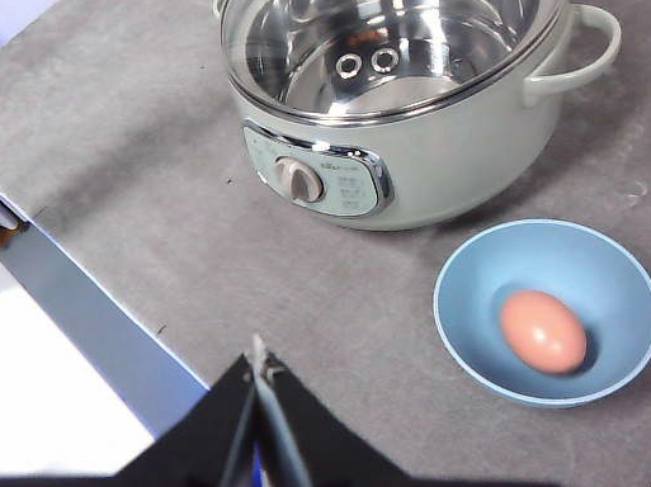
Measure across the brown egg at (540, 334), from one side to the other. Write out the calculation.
Actual span ≈ 4.4 cm
Edges: (521, 358), (565, 305)
Apparent span = √((565 - 521)² + (358 - 305)²) = 69 px
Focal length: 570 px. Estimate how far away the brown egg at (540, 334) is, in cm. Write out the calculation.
Distance from the camera = focal length · actual span / apparent span = 570 · 4.4 / 69 = 36.3 cm
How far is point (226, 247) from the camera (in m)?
0.501
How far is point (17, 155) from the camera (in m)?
0.665
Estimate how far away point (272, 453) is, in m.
0.104
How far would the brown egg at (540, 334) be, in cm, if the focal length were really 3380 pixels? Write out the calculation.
Distance from the camera = focal length · actual span / apparent span = 3380 · 4.4 / 69 = 215.5 cm
